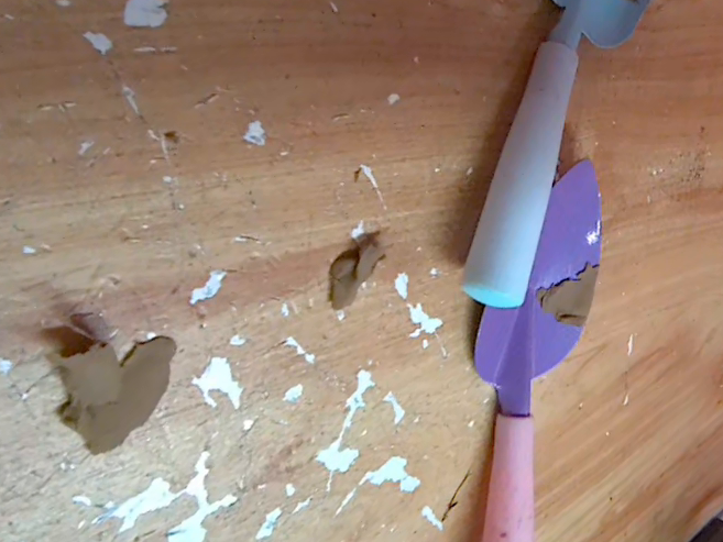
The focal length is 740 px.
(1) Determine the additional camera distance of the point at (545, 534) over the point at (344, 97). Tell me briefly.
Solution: My estimate is 0.144 m.
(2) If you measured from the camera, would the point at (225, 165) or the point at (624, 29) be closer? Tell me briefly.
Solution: The point at (225, 165) is nearer the lens.
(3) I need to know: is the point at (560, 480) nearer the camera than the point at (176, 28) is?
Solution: no
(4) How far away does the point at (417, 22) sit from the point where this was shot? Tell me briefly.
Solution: About 0.263 m from the camera.
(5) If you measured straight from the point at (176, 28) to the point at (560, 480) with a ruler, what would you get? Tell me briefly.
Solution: About 0.287 m apart.
